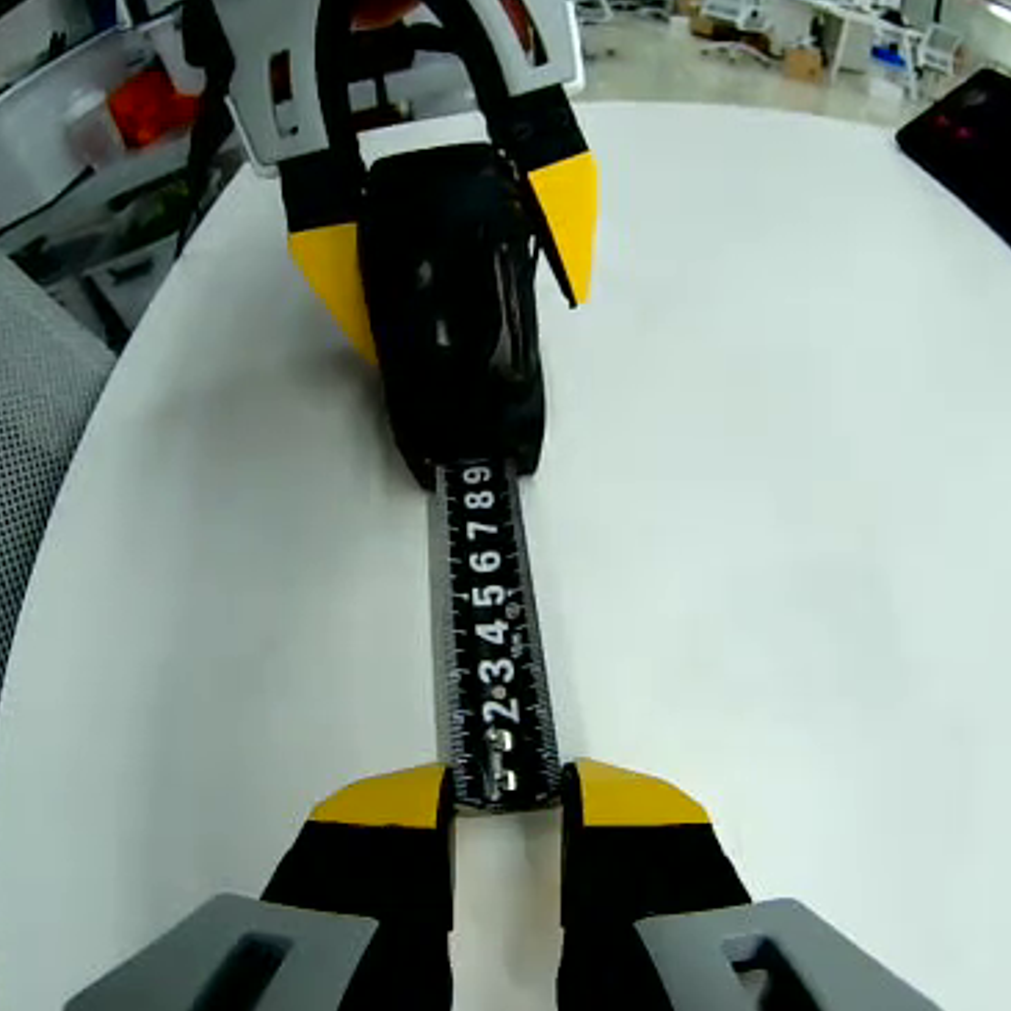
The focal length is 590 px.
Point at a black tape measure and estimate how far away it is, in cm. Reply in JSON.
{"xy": [493, 658], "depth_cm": 13.3}
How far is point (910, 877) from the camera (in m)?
0.095
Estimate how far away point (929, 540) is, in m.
0.153
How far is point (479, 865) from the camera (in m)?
0.114
